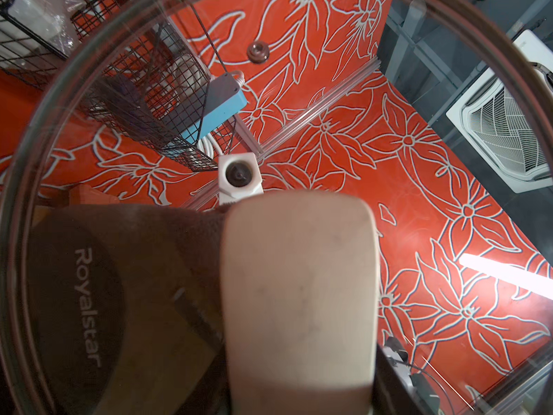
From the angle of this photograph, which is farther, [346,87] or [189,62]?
[346,87]

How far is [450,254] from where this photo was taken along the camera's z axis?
2.269 ft

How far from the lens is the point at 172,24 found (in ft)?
1.167

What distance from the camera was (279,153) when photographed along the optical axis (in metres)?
0.867

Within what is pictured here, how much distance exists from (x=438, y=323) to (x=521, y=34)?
1.656 metres

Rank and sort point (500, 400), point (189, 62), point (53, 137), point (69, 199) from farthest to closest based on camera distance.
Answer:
point (500, 400) > point (69, 199) > point (189, 62) > point (53, 137)

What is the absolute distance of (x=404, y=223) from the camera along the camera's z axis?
0.736 m

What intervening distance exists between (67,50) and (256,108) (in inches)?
19.29

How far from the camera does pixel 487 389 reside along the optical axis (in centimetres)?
63.4

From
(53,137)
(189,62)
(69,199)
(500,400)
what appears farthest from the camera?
(500,400)

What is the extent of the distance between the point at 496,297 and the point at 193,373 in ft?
3.043

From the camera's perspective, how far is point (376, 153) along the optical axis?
2.575 feet

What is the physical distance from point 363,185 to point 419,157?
0.211m

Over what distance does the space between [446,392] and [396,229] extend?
0.468 meters

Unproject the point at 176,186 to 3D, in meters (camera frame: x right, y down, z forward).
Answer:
(-0.306, -0.063, 0.763)

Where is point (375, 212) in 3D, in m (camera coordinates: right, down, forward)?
(0.339, 0.015, 0.763)

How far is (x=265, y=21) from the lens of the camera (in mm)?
457

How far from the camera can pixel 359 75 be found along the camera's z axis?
812mm

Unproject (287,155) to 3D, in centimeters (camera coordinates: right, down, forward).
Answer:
(4.5, -18.2, 85.9)

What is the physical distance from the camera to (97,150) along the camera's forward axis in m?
0.503

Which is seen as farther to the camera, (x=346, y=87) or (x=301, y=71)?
(x=346, y=87)

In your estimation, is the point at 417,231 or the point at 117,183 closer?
the point at 117,183

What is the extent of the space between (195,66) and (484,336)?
986 millimetres
